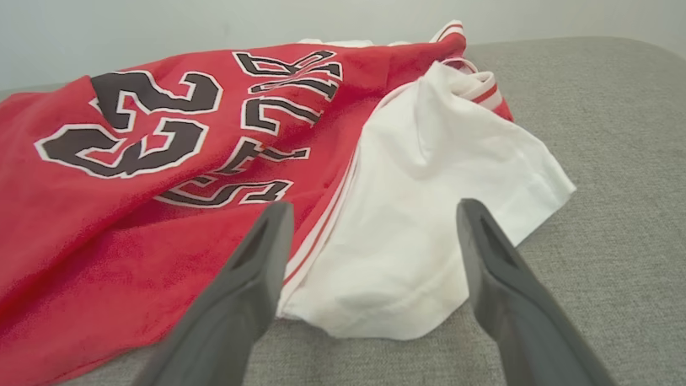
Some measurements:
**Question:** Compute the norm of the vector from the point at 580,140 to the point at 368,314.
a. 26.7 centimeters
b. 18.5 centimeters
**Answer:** b

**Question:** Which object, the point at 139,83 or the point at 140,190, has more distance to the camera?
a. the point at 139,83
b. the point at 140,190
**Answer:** a

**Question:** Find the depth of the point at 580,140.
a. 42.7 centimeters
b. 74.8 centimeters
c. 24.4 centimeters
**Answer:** c

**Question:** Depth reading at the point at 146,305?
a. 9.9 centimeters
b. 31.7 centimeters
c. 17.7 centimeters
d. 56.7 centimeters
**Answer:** c

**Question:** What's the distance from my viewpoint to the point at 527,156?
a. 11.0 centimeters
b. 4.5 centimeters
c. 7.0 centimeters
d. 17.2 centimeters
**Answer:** d

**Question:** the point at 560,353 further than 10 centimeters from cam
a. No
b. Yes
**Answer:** a

